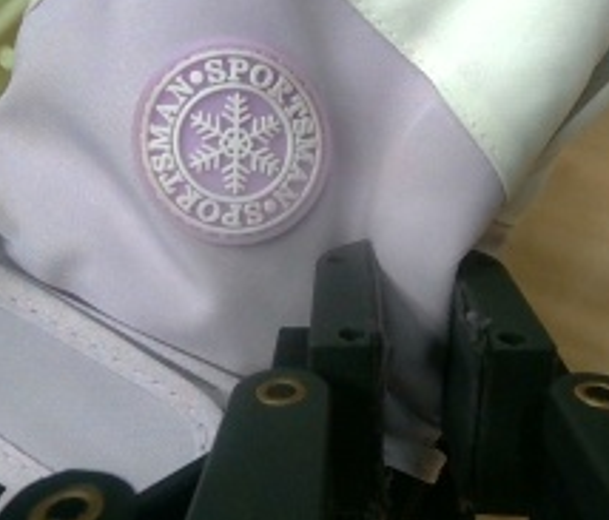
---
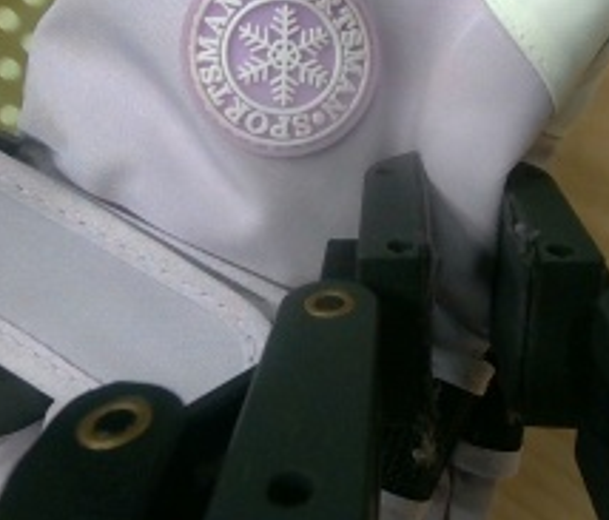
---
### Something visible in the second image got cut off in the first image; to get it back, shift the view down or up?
down

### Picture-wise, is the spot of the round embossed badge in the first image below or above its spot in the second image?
below

